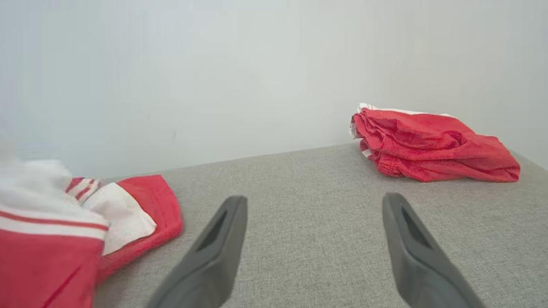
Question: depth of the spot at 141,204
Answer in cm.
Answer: Roughly 34.1 cm from the viewpoint.

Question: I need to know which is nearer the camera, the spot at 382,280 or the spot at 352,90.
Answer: The spot at 382,280 is nearer.

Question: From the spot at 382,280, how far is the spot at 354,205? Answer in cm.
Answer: About 9.7 cm, straight-line.

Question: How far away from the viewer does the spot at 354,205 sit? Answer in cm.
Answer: 31.3 cm, roughly.

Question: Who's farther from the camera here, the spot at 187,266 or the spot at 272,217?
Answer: The spot at 272,217 is farther.

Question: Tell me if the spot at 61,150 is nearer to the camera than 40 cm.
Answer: no

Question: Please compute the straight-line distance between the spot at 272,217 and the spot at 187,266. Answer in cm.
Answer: Estimated: 23.1 cm.

